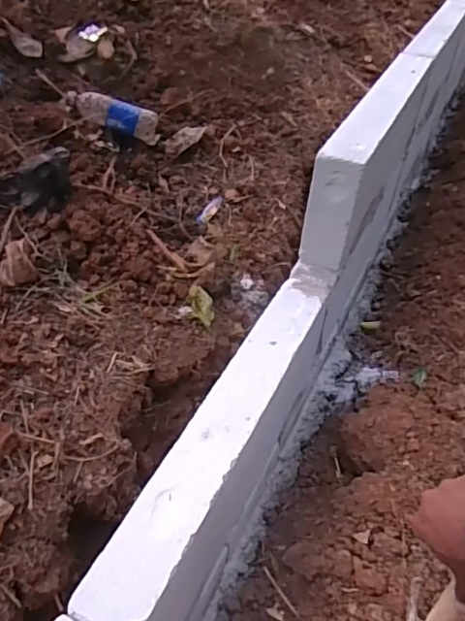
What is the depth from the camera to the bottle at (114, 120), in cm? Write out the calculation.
Opposite edges: (67, 96), (156, 130)
Physical span parallel to the image plane ≈ 21.2 cm
Apparent span = √((156 - 67)² + (130 - 96)²) = 95 px
Focal length ≈ 540 px
Depth = focal length × physical span / apparent span = 540 × 21.2 / 95 = 120.5 cm
